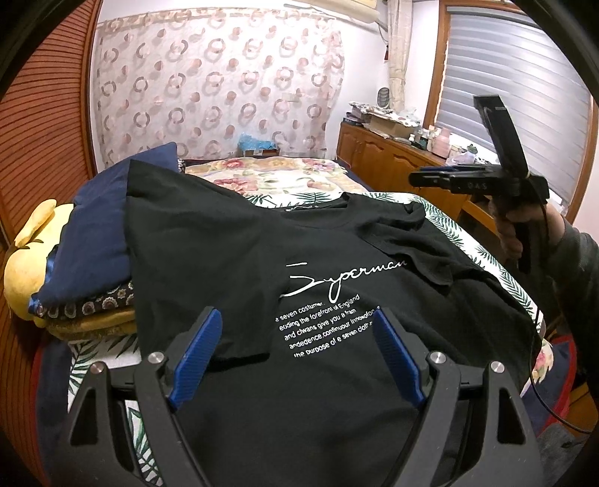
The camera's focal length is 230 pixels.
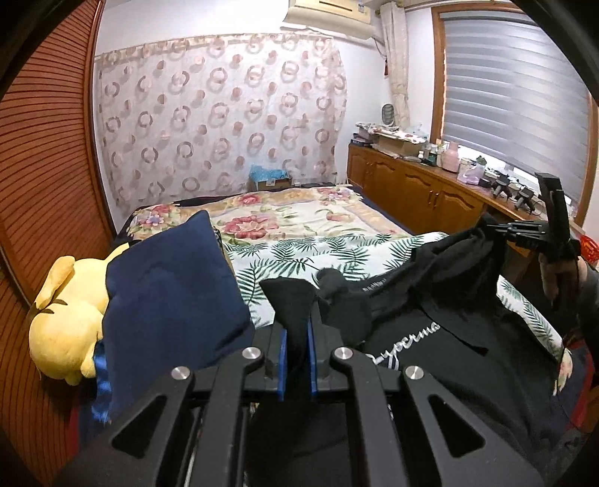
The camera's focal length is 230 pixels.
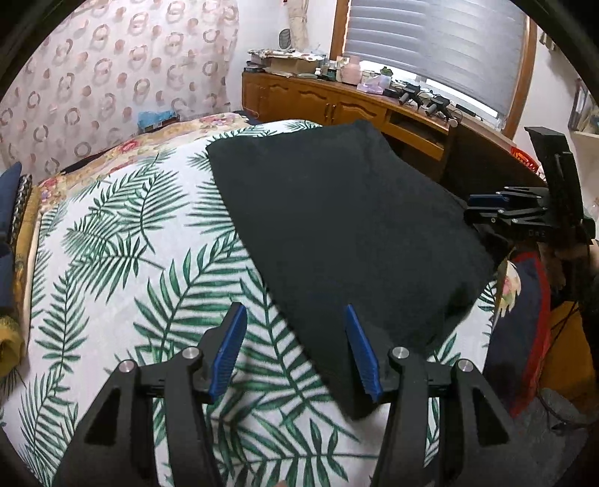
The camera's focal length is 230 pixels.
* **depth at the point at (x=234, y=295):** 15.9 centimeters.
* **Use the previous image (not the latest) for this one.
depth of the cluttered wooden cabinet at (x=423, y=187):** 145.9 centimeters.
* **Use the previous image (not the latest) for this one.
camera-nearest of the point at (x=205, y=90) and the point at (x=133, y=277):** The point at (x=133, y=277).
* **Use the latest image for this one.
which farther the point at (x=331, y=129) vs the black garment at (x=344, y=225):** The point at (x=331, y=129).
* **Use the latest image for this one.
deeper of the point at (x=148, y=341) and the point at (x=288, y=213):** The point at (x=288, y=213).
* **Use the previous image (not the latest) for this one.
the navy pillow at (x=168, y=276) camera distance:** 24.0 centimeters.
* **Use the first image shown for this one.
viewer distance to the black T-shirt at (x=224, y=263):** 21.1 centimeters.
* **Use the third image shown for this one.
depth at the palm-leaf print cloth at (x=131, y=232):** 18.8 centimeters.
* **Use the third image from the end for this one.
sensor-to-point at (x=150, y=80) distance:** 119.8 centimeters.
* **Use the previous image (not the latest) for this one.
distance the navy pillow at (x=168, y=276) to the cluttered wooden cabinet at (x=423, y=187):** 169.5 centimeters.
